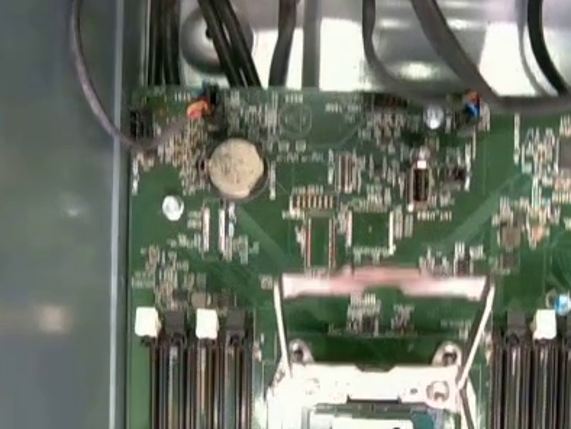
Query: Tell me the distance between the camera and the point at (213, 10). Report lengths in inches.
Result: 9.0
Query: Tell me how far into the scene the point at (386, 81) sits, measured from the camera. Report lengths in inches.
Result: 8.8
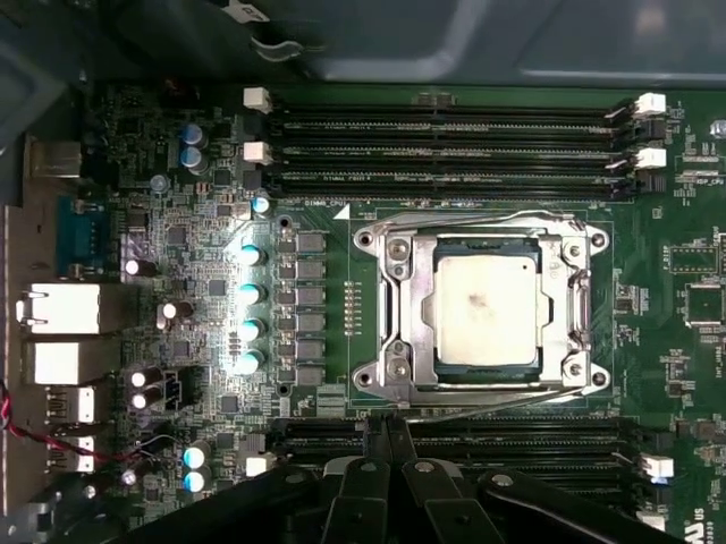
Query: Tell me the distance between the camera and the point at (23, 519). Report lengths in inches.
Result: 5.8
Query: Tell me how far into the scene the point at (646, 334) sits, measured from the camera. Report lengths in inches.
Result: 7.1
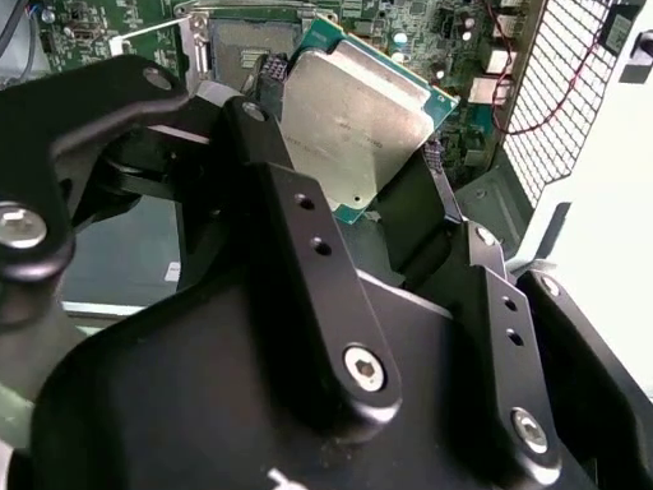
Query: Tell me the distance between the camera and the point at (531, 449). Report lengths in inches.
Result: 2.9
Query: Tell me how far into the scene the point at (102, 70) sits, measured from the camera. Report lengths in inches.
Result: 3.7
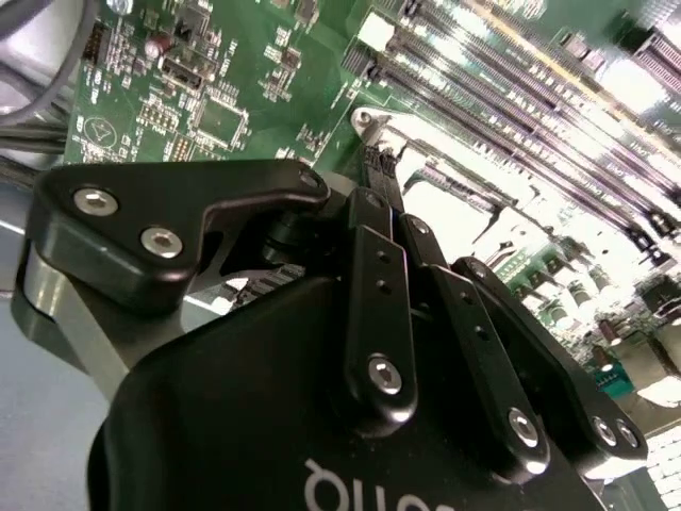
Query: Tell me the distance between the camera and the point at (234, 292). Report lengths in inches.
Result: 7.6
Query: Tell me how far into the scene the point at (598, 359) sits, measured from the camera. Report lengths in inches.
Result: 8.9
